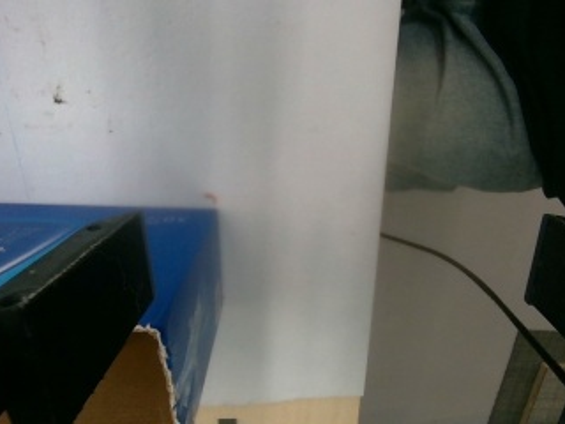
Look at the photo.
[request] How far back from the lens is the point at (150, 138), in m?
[reply] 0.310
[request] Please determine how far apart the point at (532, 227) and the point at (180, 82) are. In m, please.
[reply] 1.085
[request] I'm trying to tell which is farther from the camera, the point at (82, 108) or the point at (532, 227).
[reply] point at (532, 227)
[request] Give me the depth of the point at (311, 94). In m, please.
[reply] 0.297
[request] Estimate how far from the lens the point at (562, 393) is. In m, please.
[reply] 1.281
[request] Can you tell how much farther the camera is from the point at (452, 219) than from the point at (180, 82), in m?
[reply] 0.733
